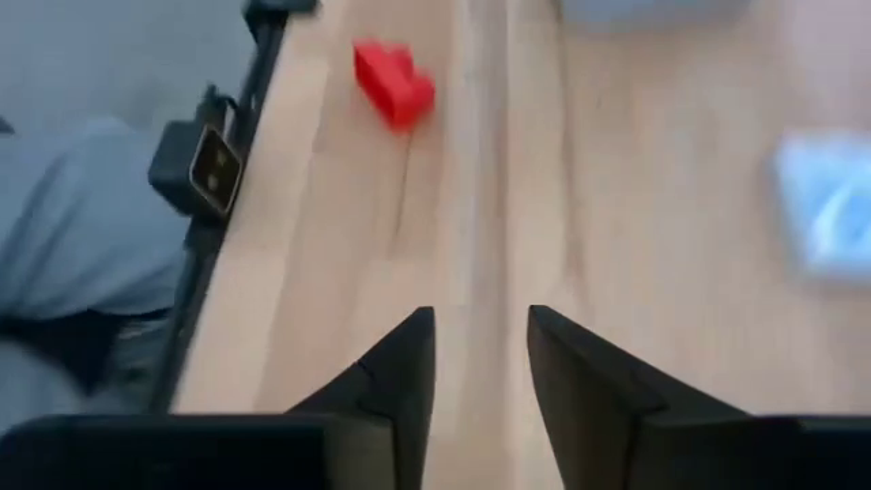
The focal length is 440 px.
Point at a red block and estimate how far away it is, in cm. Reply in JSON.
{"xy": [398, 87], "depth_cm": 30.4}
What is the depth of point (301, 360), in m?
0.252
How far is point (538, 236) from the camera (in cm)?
29.4
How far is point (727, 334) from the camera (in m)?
0.271
